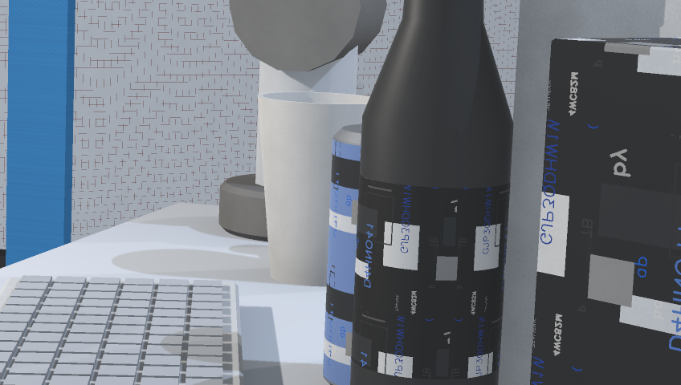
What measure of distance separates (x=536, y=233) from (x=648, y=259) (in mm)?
176

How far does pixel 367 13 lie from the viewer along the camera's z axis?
1.105 metres

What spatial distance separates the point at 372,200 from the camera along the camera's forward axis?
0.608 meters

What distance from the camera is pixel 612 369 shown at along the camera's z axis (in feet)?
1.523

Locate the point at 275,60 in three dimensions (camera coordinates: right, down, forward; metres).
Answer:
(-0.046, -0.092, 1.093)

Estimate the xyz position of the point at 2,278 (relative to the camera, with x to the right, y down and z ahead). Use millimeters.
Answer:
(-204, 52, 945)

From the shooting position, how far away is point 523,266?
63.3 centimetres

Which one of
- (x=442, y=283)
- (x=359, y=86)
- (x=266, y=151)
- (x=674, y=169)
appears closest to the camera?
(x=674, y=169)

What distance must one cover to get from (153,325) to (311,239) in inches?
7.88

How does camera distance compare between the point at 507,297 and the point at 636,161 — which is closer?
the point at 636,161

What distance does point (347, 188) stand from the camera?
70.8 cm

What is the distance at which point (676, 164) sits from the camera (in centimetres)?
44.4

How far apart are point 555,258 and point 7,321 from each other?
372 mm

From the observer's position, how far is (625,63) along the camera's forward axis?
0.453 metres

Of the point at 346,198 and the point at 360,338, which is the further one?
the point at 346,198

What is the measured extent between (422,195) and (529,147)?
58 mm

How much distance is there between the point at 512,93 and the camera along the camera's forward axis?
4.931 meters
